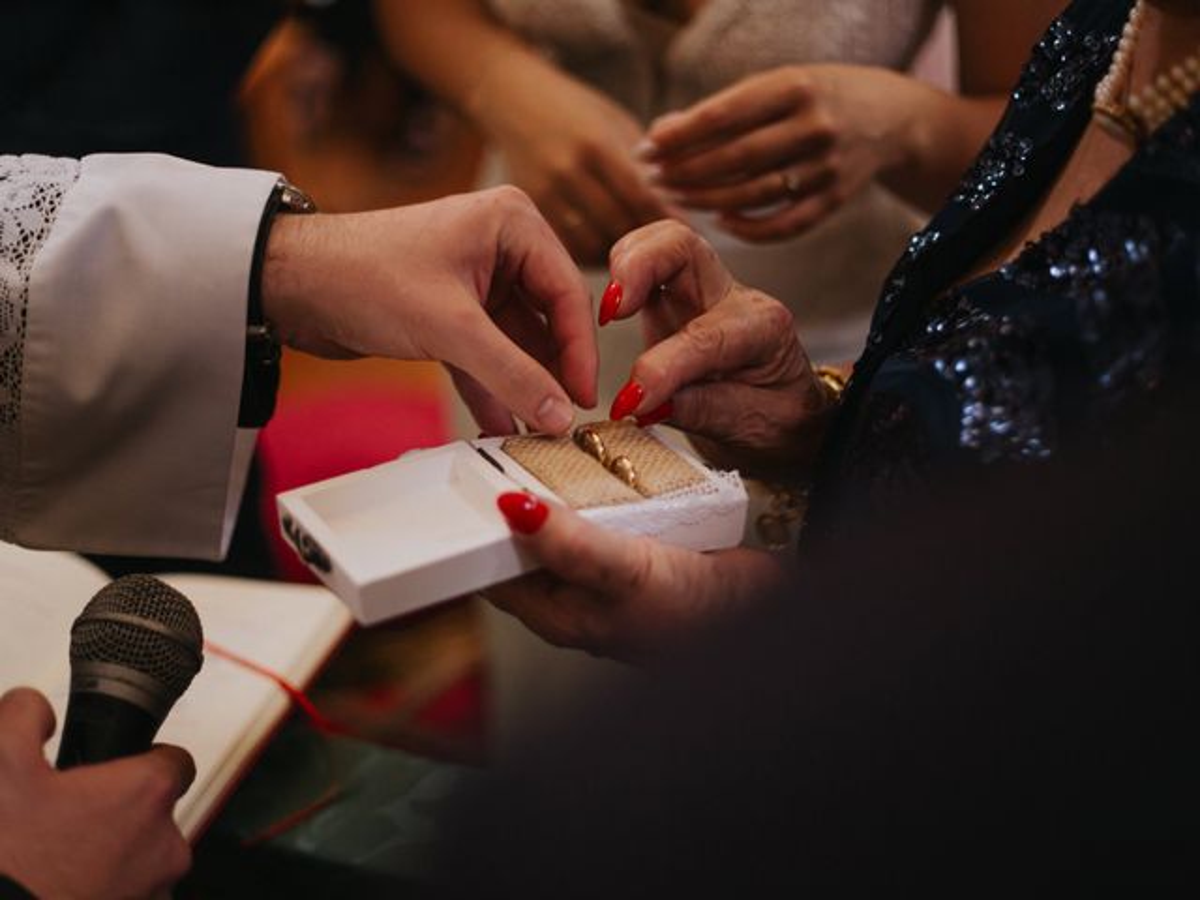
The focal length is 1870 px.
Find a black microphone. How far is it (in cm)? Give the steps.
Position in the image: (128, 668)
Opposite edges: (87, 762), (164, 584)
Size in pixels = √((164 - 87)² + (762 - 584)²) = 194 px
Real size ≈ 6.7 cm
Distance from the camera = focal length · real size / size in pixels = 1870 · 6.7 / 194 = 64.6 cm
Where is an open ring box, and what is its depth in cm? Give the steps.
Position in the image: (465, 527)
Opposite edges: (293, 546), (735, 475)
Size in pixels = √((735 - 293)² + (546 - 475)²) = 448 px
Real size ≈ 16.2 cm
Distance from the camera = focal length · real size / size in pixels = 1870 · 16.2 / 448 = 67.6 cm
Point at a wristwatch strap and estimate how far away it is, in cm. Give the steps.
Position in the image: (257, 321)
Opposite edges: (250, 426), (282, 179)
Size in pixels = √((282 - 250)² + (426 - 179)²) = 249 px
Real size ≈ 9.6 cm
Distance from the camera = focal length · real size / size in pixels = 1870 · 9.6 / 249 = 72.1 cm
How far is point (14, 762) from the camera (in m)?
0.620
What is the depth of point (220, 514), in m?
0.734
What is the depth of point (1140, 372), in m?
0.588
